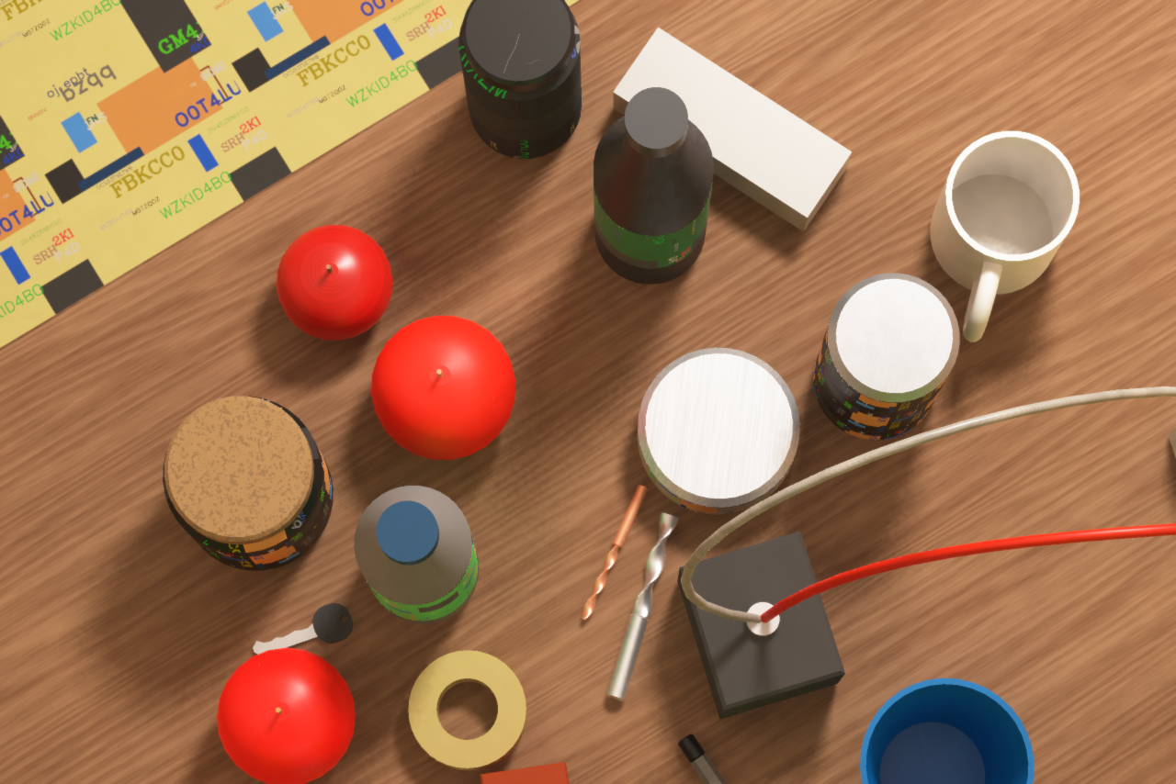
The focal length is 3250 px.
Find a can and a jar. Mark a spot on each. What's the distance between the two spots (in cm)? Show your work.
Can: pixel (885, 355), depth ≈ 161.5 cm
Jar: pixel (522, 74), depth ≈ 161.9 cm
Offset in the image plane ≈ 22.9 cm
Depth offset = 161.9 - 161.5 = 0.4 cm
Straight-line distance = sqrt(offset in the image plane^2 + depth offset^2) = sqrt(22.9^2 + 0.4^2) = 22.9 cm
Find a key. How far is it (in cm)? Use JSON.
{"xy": [319, 628], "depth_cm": 171.2}
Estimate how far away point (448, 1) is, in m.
2.73
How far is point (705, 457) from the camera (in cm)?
169.4
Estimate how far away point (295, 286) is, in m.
1.70
